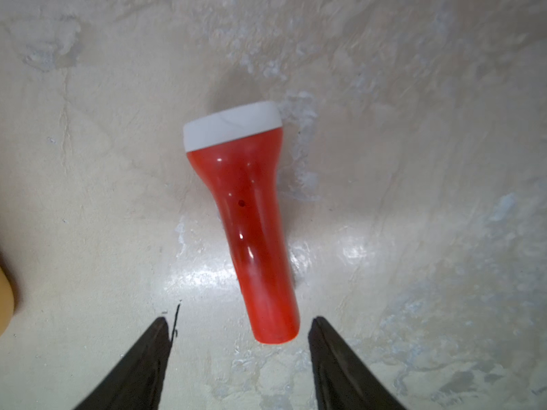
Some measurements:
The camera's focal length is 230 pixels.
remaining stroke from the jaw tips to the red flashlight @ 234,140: 3.4 cm
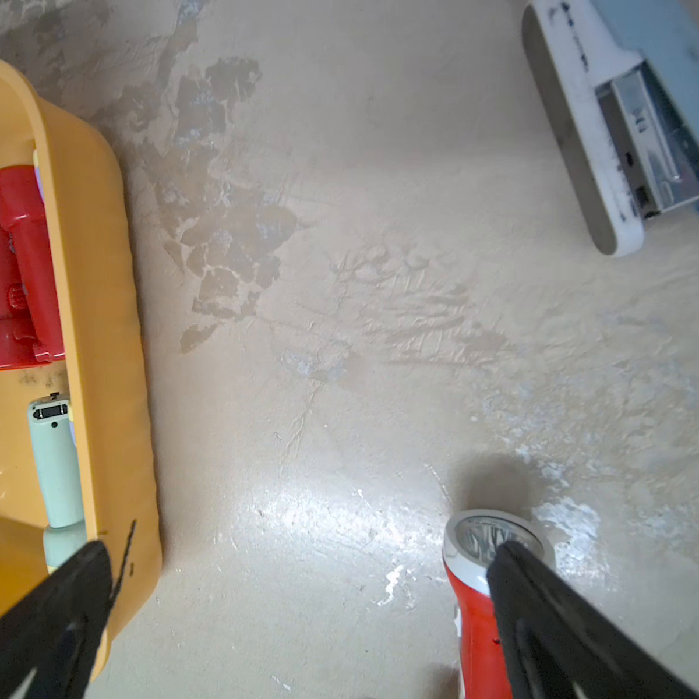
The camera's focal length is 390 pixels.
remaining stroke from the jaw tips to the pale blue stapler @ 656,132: 10.7 cm
